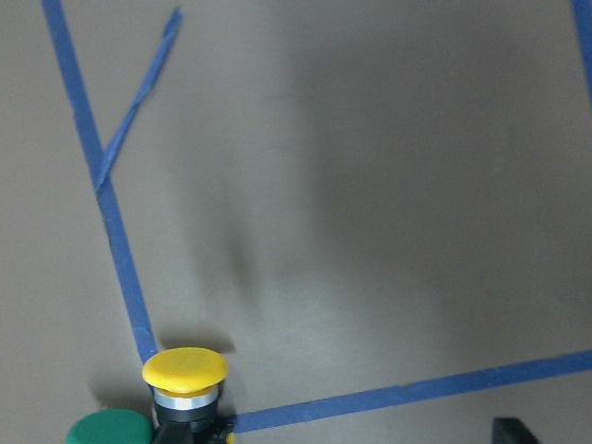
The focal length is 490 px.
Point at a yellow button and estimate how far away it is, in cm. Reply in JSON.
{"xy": [183, 370], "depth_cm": 23.1}
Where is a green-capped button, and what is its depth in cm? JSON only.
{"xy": [110, 436], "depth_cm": 23.6}
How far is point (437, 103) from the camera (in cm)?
21.9
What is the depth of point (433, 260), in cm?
22.7
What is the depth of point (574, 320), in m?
0.227
